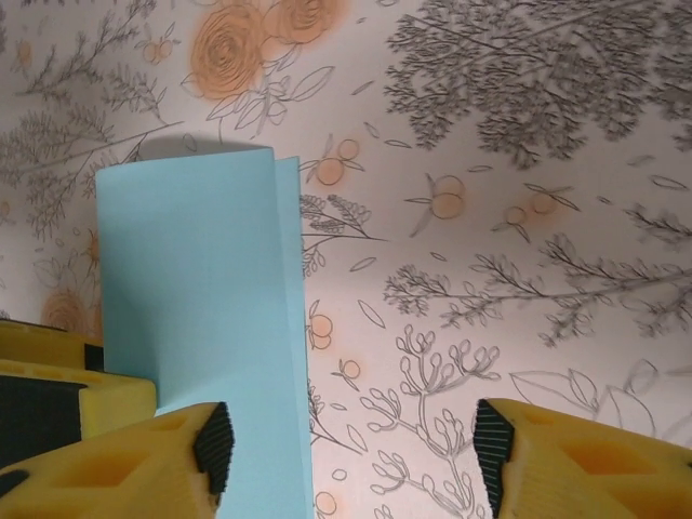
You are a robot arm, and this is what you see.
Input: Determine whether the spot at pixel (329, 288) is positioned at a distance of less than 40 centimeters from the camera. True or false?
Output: True.
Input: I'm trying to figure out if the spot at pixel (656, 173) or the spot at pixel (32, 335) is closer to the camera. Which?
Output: spot at pixel (656, 173)
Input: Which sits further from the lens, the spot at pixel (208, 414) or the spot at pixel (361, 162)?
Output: spot at pixel (361, 162)
